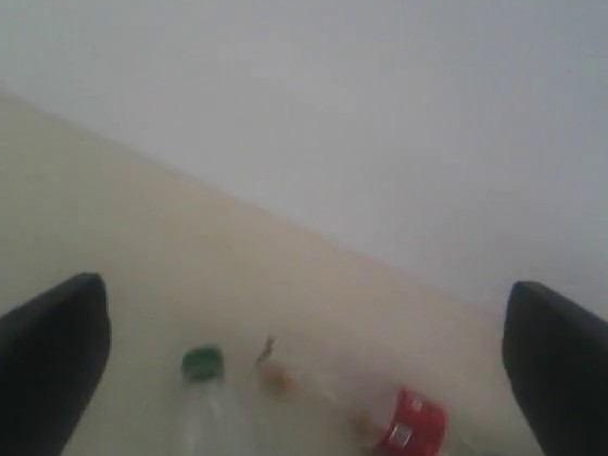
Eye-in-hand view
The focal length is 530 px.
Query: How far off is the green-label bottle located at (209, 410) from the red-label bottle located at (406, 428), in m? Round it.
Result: roughly 0.17m
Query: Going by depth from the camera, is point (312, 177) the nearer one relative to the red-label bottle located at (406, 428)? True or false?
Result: False
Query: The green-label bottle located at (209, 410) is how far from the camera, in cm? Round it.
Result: It's 45cm away.
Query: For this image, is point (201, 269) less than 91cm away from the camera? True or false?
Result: True
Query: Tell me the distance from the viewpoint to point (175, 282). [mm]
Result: About 522mm.
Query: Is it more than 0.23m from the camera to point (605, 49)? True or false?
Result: True
